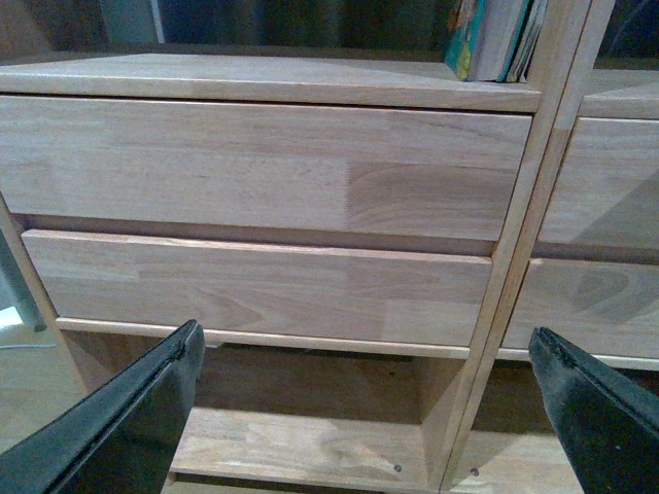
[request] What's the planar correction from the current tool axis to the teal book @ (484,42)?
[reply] 5.3 inches to the right, 1.9 inches up
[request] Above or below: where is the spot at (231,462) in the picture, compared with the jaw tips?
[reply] below
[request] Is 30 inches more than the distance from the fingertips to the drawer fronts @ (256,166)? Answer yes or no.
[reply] yes
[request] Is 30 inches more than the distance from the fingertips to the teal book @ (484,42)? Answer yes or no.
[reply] yes
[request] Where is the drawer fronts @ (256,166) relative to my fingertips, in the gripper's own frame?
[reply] 3.1 inches to the left, 2.3 inches down, 12.4 inches forward
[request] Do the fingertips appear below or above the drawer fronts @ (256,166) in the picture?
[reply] below
